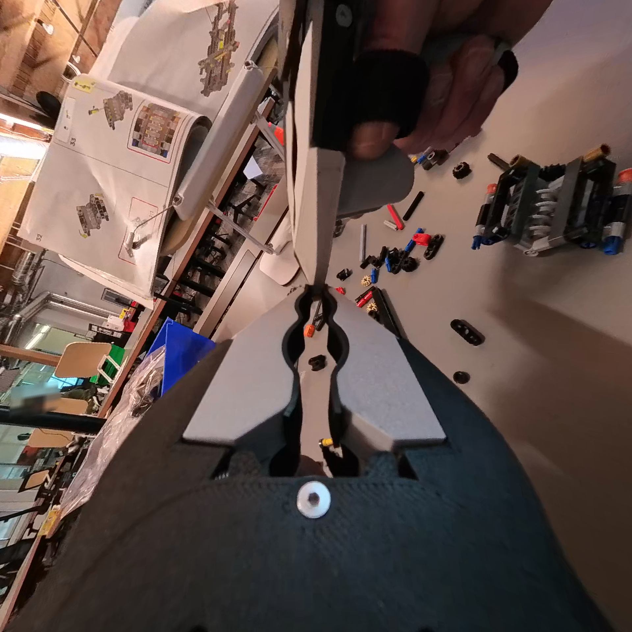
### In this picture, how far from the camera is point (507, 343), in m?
0.161 m

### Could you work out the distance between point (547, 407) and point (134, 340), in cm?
241.2 cm

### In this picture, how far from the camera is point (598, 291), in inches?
5.5 in

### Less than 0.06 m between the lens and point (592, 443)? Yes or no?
No

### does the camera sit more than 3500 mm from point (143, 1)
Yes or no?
Yes

